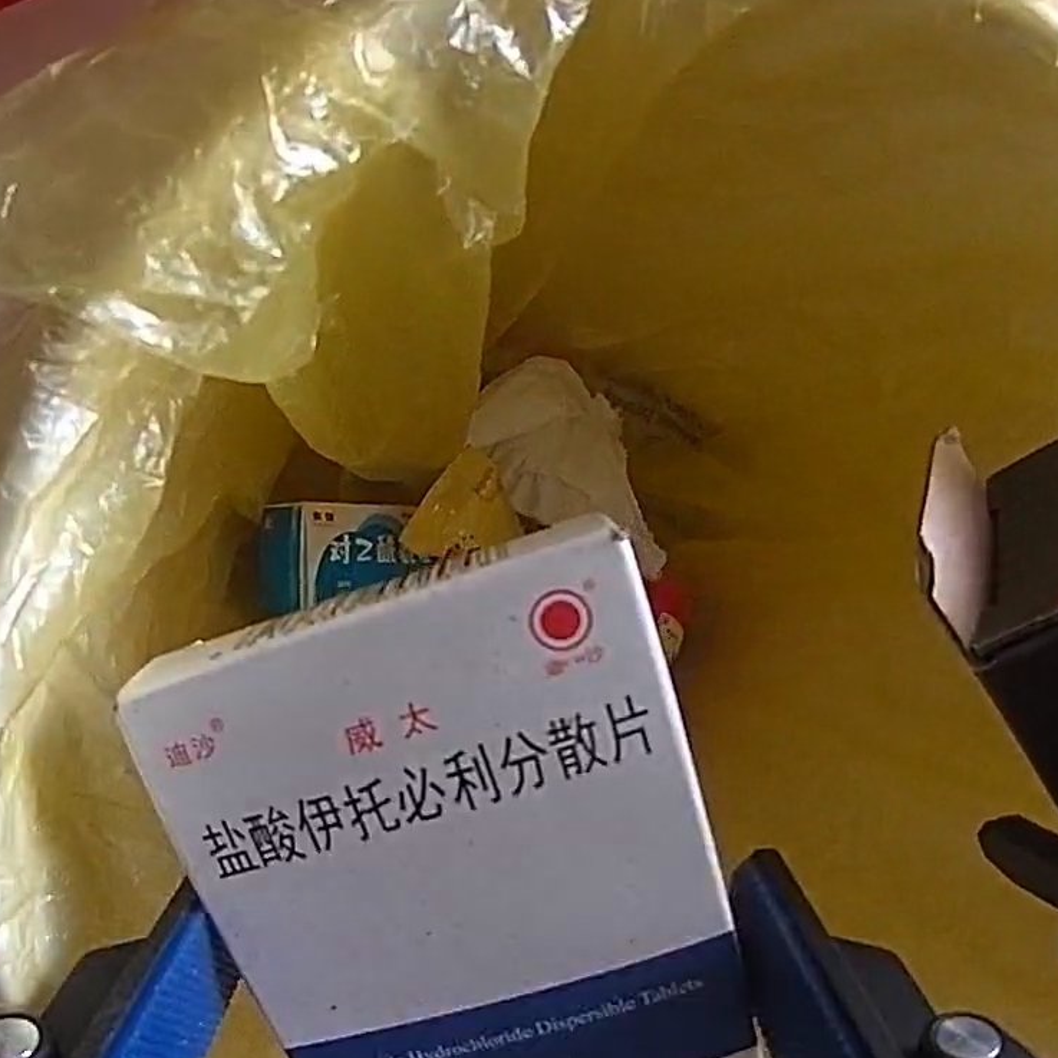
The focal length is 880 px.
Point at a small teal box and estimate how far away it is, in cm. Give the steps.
Location: (342, 550)
Endpoints: (255, 565), (403, 528)
Size in pixels = sqrt((403 - 255)^2 + (565 - 528)^2) = 153 px
True size ≈ 5.0 cm
Depth = focal length * true size / size in pixels = 880 * 5.0 / 153 = 28.8 cm
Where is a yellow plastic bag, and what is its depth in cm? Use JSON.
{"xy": [859, 249], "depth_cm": 16.5}
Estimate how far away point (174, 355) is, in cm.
7.5
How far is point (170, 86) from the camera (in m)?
0.068
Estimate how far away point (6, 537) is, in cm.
7.5
